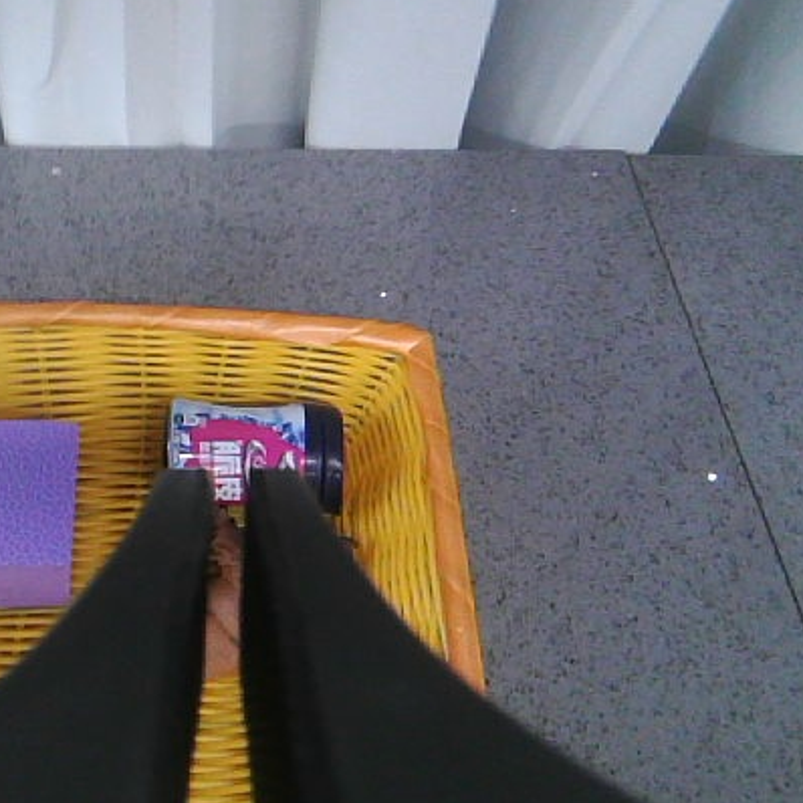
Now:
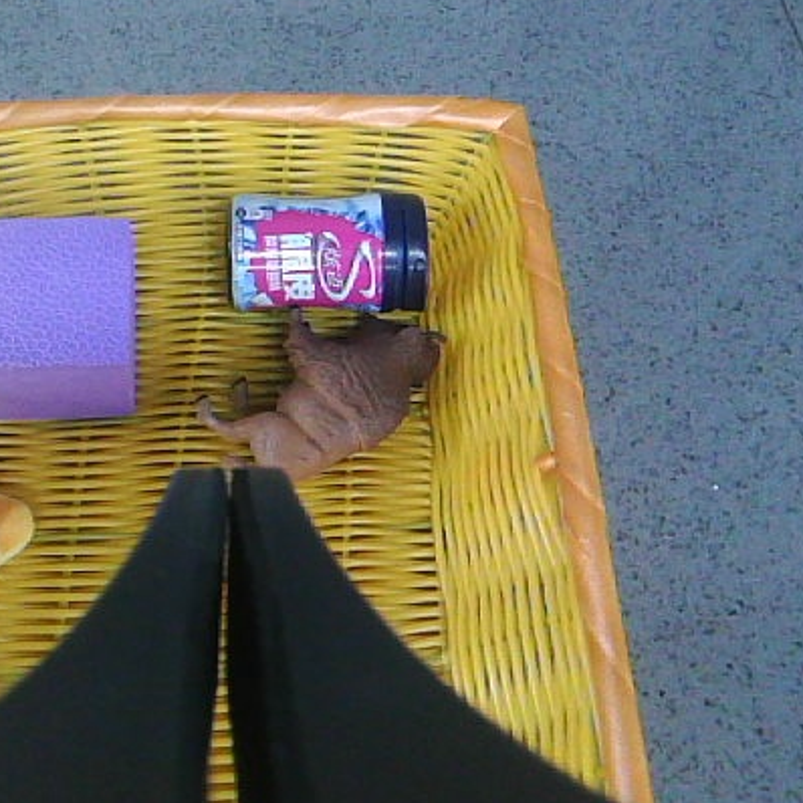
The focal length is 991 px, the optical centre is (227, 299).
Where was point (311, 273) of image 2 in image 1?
[239, 477]
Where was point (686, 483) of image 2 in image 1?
[567, 685]
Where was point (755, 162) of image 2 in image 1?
[630, 382]
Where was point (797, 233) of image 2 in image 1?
[665, 451]
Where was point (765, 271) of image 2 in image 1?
[637, 485]
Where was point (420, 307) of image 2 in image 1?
[336, 511]
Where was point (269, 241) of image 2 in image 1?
[203, 446]
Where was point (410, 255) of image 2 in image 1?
[328, 464]
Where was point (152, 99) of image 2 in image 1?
[104, 307]
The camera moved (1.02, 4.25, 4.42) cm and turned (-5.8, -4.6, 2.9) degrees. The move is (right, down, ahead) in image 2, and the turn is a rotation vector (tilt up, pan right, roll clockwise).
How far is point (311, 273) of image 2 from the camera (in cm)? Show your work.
Same point in image 1: (239, 477)
Lens distortion: small
Without the rotation = (239, 477) rotated by (5.8, 4.6, -2.9) degrees = (325, 373)
Disparity in y = 373 - 273 = 100 px
Pixels from centre = 373 - 299 = 74 px
Depth = (focal length * move down - pixels from centre * move ahead) / disparity = (991 * 4.25 - 74 * 4.42) / 100 = (4211.75 - 327.08) / 100 = 3884.67 / 100 = 38.8 cm
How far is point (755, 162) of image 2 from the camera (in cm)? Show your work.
Same point in image 1: (630, 382)
Lens distortion: small
Without the rotation = (630, 382) rotated by (5.8, 4.6, -2.9) degrees = (726, 259)
Disparity in y = 259 - 162 = 97 px
Pixels from centre = 259 - 299 = -40 px
Depth = (focal length * move down - pixels from centre * move ahead) / disparity = (991 * 4.25 - (-40) * 4.42) / 97 = (4211.75 - (-176.8)) / 97 = 4388.55 / 97 = 45.2 cm
